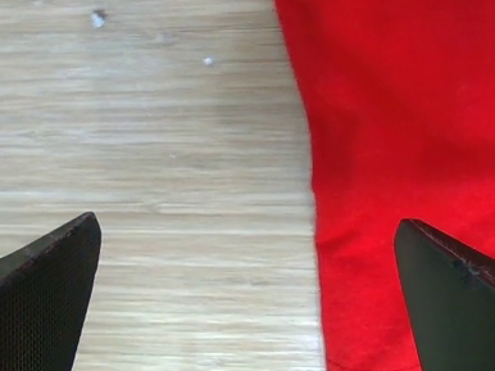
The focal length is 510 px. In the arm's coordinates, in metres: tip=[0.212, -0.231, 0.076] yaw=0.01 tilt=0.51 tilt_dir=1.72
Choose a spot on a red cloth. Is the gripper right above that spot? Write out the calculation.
Red cloth: at (473, 7)
Going straight down, the gripper lands at: (265, 156)
Offset right in the picture ≈ 0.076 m
Offset up in the picture ≈ 0.061 m
Picture right, in the arm's axes = (cos(yaw), sin(yaw)) = (cos(0.01), sin(0.01)) = (1.000, 0.010)
Picture up, in the arm's axes = (-sin(yaw), cos(yaw)) = (-0.010, 1.000)
Move = offset right · picture right + offset up · picture up = 0.076 · (1.000, 0.010) + 0.061 · (-0.010, 1.000) = (0.075, 0.062) m
Target = tip + move = (0.212, -0.231) + (0.075, 0.062) = (0.287, -0.169) m
Length of the move = √(0.075² + 0.062²) = 0.097 m
Lined up (within 0.02 m)? 0.097 ≥ 0.02, so no
